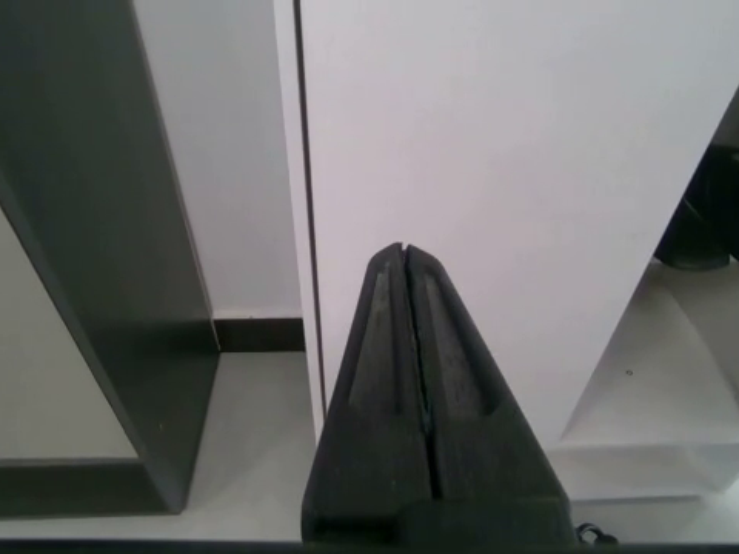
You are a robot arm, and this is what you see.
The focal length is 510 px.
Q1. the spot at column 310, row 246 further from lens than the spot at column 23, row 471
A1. no

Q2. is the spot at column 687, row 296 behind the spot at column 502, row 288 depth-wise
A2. yes

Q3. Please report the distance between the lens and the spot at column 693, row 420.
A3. 22.2 in

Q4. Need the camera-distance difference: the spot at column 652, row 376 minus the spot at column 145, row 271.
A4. 4.2 in

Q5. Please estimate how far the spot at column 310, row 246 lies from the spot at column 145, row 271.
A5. 9.8 in

